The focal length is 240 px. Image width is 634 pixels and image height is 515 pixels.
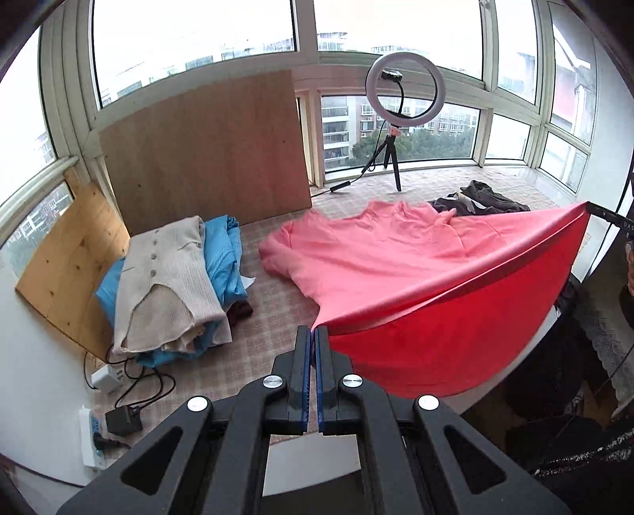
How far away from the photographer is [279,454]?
10.68 inches

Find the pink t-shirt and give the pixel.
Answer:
[396, 253]

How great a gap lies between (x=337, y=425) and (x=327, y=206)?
2.234ft

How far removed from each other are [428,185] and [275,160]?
556 millimetres

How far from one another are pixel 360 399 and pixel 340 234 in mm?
513

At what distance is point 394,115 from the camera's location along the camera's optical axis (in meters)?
0.59

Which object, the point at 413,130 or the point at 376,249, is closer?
the point at 376,249

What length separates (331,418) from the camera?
0.07 m

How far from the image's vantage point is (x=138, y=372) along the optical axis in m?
0.36

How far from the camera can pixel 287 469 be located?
25.5cm

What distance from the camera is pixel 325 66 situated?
0.51 metres

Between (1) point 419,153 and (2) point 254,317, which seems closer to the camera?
(2) point 254,317

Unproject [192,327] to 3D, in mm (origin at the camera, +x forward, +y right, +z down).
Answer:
(320, -177, 87)

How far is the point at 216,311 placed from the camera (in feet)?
1.13

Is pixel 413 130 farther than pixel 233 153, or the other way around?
pixel 413 130

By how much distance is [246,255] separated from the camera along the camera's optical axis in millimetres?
574

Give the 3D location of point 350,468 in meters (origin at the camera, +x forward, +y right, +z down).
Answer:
(0.251, 0.052, 0.279)

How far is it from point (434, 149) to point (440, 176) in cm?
16.5
